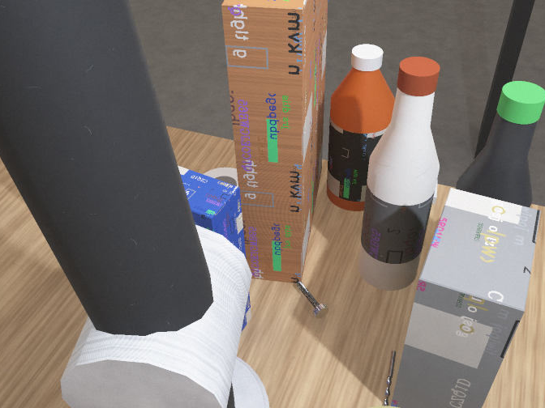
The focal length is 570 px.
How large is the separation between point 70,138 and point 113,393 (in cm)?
16.4

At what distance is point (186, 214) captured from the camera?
295 millimetres

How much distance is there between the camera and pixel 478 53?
8.388 ft

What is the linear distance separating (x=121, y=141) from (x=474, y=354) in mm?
278

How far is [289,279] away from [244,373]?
131 mm

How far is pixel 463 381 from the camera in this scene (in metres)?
0.408

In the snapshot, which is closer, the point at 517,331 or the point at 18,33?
the point at 18,33

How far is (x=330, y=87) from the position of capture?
2.373m

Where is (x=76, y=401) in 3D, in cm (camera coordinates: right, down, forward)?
(-11.3, 11.5, 33.6)

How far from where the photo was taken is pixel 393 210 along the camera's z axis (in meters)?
0.493

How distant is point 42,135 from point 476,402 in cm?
35.2

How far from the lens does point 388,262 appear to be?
538mm

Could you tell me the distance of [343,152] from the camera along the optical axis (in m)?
0.601

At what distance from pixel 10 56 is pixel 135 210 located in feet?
0.277

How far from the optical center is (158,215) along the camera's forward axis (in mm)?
270

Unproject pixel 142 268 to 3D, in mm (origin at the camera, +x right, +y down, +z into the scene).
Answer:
(-63, 31, 279)

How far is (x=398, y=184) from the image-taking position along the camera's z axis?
1.552 ft

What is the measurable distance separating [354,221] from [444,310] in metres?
0.275

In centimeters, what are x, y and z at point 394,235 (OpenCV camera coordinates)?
(10.9, 2.8, 51.2)
